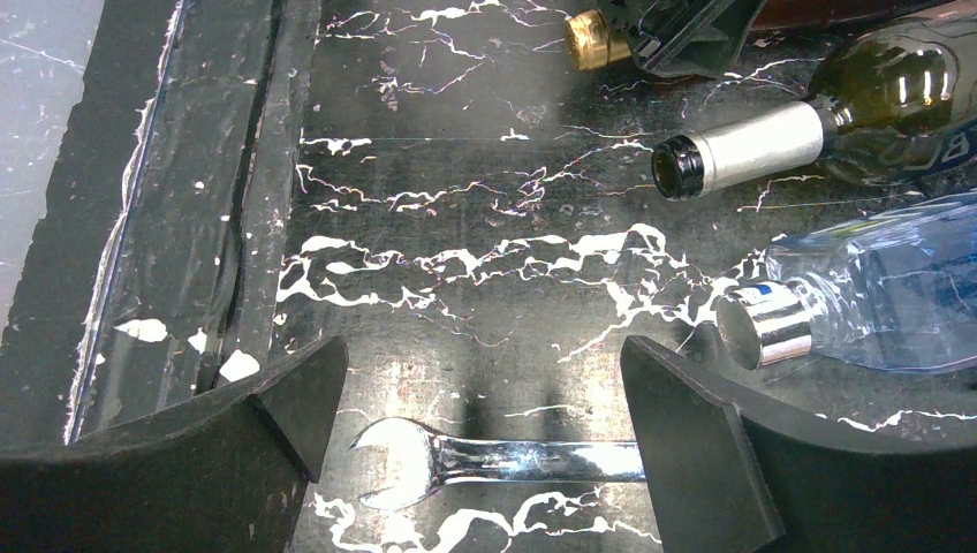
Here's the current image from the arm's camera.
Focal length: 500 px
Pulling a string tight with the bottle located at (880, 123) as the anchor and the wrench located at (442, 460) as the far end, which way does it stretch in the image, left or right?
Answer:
Left.
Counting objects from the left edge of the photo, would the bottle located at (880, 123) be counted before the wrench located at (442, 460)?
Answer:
No.
